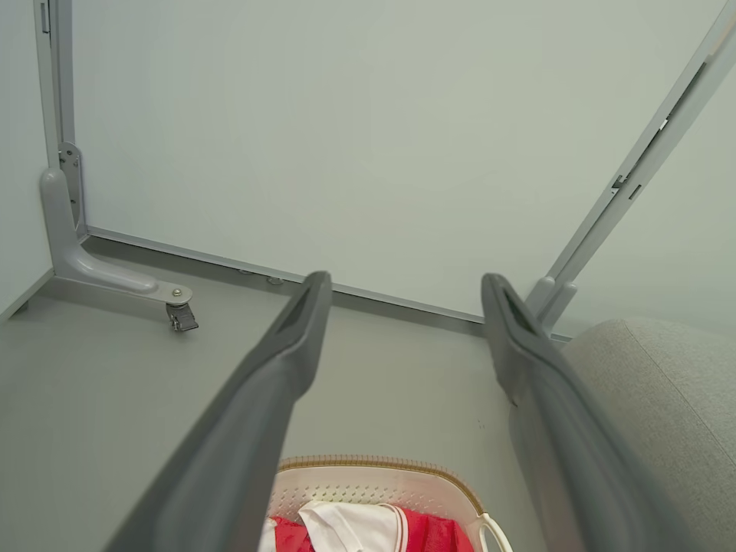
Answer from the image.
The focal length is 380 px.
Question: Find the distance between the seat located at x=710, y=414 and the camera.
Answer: 0.43 metres

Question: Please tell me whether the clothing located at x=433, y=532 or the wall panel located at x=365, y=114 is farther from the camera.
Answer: the wall panel

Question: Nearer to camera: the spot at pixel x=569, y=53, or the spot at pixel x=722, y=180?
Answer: the spot at pixel x=569, y=53

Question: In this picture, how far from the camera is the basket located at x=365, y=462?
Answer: 0.45 metres

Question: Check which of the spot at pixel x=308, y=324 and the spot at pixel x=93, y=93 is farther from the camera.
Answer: the spot at pixel x=93, y=93

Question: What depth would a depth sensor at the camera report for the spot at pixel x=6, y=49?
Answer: 0.40 metres

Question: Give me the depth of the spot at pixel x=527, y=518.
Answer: 0.61 metres

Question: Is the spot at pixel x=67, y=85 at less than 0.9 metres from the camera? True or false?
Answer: true

